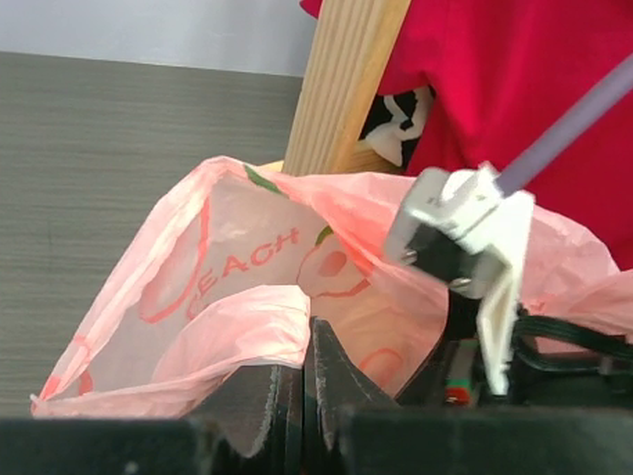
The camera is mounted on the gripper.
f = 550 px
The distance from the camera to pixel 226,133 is 63.3 centimeters.
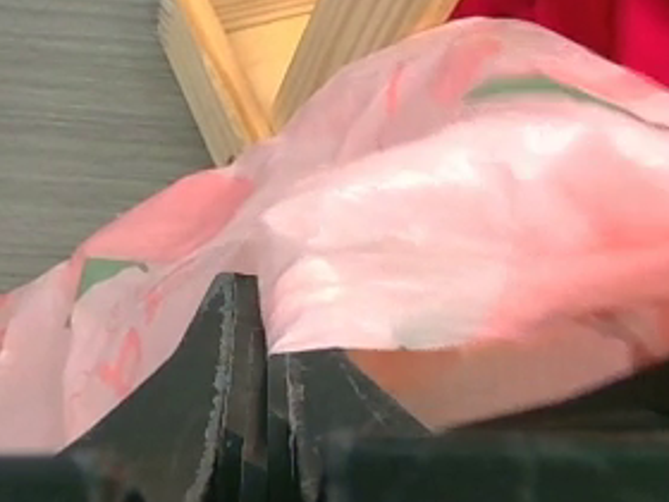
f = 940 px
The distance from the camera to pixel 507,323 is 17.8 centimeters.
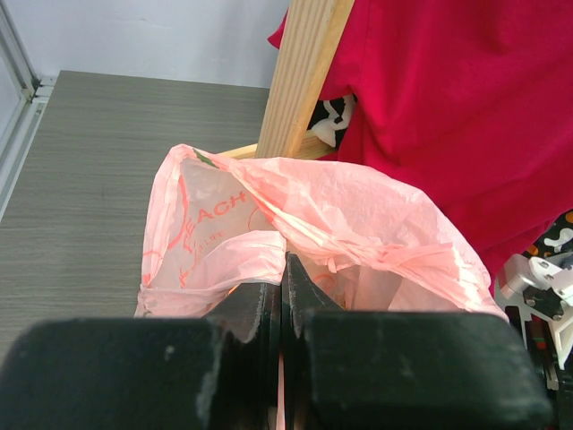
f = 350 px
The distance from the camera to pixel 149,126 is 57.9 centimeters.
